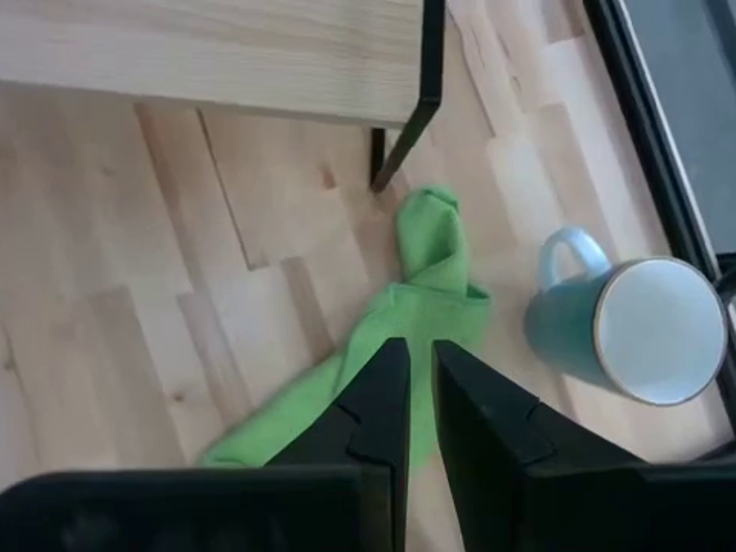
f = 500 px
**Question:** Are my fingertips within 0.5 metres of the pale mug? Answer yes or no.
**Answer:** yes

